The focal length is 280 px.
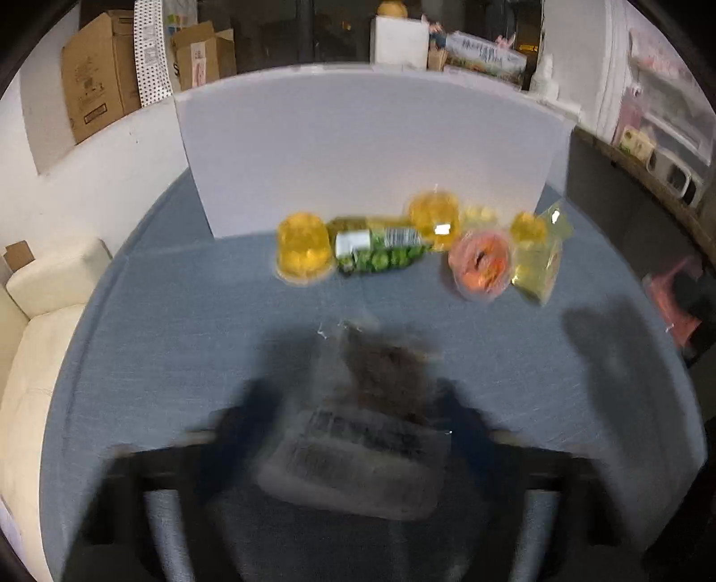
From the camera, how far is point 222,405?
0.116 meters

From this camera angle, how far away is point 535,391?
0.121 metres

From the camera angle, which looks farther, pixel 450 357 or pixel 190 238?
pixel 190 238

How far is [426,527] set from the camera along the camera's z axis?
0.272 ft

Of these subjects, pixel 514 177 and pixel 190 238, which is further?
pixel 190 238

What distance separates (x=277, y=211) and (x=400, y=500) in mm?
193

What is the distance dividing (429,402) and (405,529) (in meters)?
0.059

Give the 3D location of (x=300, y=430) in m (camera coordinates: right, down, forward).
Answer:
(-0.023, 0.052, 0.110)

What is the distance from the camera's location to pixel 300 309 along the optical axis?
15.4cm

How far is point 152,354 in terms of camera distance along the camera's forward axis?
131 mm

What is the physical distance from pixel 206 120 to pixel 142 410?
17.4cm

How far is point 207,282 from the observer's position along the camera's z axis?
0.552 ft

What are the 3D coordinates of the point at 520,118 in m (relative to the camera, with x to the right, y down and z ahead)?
(0.120, -0.137, 0.134)

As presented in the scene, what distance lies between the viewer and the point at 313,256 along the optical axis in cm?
16.2

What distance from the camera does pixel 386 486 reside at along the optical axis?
3.75 inches

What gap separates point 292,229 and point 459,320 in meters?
0.112

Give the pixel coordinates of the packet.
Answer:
(358, 430)

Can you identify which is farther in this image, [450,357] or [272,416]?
[450,357]
